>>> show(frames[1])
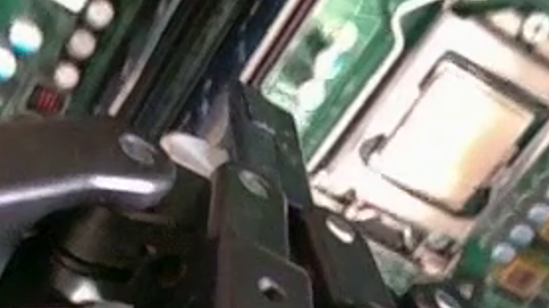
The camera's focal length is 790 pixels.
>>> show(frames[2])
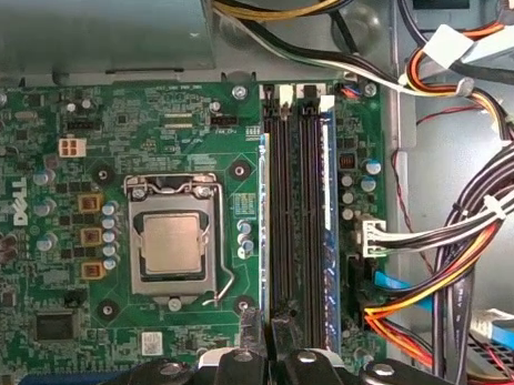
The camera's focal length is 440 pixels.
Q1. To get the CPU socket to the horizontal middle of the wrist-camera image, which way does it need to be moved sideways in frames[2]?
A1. Right

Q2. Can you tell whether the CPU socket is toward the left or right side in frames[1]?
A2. Right

